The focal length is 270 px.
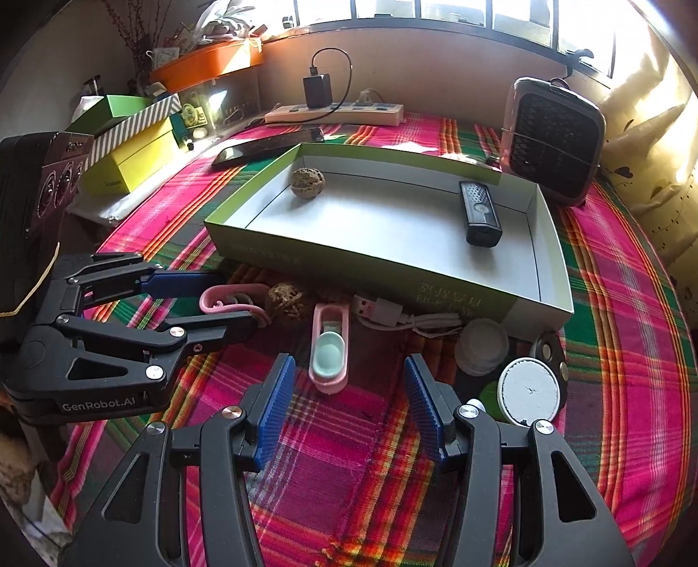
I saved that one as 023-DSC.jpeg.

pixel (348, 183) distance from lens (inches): 9.7
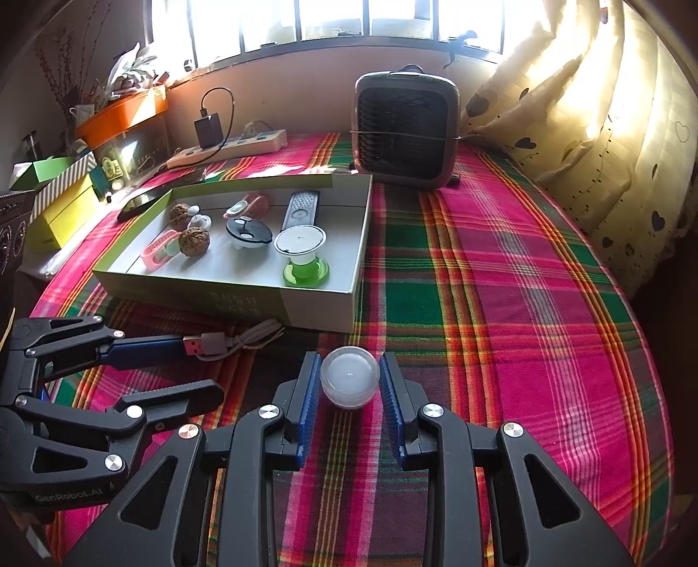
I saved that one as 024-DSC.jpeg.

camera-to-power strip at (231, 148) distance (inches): 15.8
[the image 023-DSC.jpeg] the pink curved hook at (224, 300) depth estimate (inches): 6.2
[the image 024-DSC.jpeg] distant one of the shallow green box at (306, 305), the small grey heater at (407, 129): small grey heater
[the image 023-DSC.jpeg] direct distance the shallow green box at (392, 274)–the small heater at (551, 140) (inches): 9.4
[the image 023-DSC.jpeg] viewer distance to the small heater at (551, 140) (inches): 7.0
